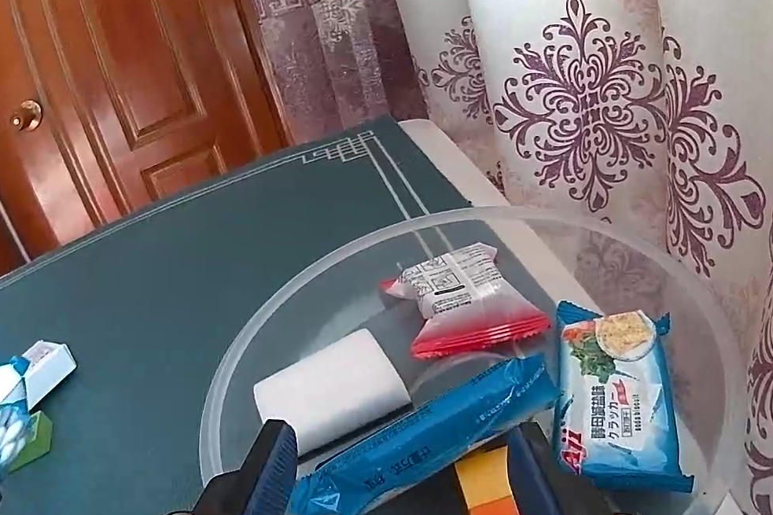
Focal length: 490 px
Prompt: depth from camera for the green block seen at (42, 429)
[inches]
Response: 9.7 inches.

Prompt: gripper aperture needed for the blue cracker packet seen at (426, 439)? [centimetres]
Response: 2.1 centimetres.

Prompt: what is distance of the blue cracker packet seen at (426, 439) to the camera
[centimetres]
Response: 14.8 centimetres.

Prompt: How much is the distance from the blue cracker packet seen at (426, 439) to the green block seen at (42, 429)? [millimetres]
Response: 266 millimetres.

